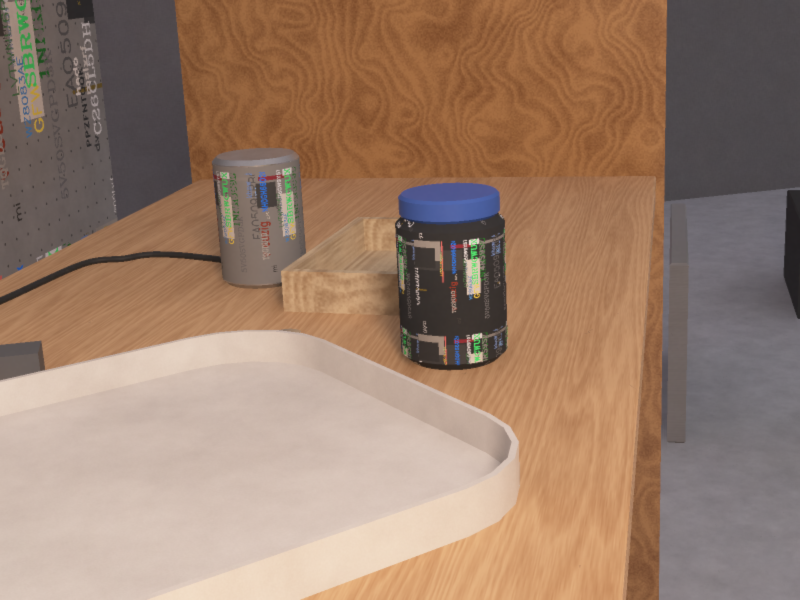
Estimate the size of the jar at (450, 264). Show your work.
Physical size ≈ 12.5 cm
Edge pixels: (448, 183), (454, 369)
Apparent size = √((454 - 448)² + (369 - 183)²) = 186 px
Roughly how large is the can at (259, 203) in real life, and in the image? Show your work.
Physical size ≈ 12.0 cm
Edge pixels: (254, 148), (267, 287)
Apparent size = √((267 - 254)² + (287 - 148)²) = 140 px
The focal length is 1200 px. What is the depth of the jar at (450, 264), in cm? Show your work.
Depth = focal length · physical size / apparent size = 1200 · 12.5 / 186 = 80.6 cm
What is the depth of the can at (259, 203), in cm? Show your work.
Depth = focal length · physical size / apparent size = 1200 · 12.0 / 140 = 102.9 cm
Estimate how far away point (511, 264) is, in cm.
106.1
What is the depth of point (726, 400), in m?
2.668
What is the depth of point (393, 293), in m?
0.923
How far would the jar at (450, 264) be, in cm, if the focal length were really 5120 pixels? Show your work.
Depth = focal length · physical size / apparent size = 5120 · 12.5 / 186 = 344.1 cm
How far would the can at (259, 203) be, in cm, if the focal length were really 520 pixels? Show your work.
Depth = focal length · physical size / apparent size = 520 · 12.0 / 140 = 44.6 cm
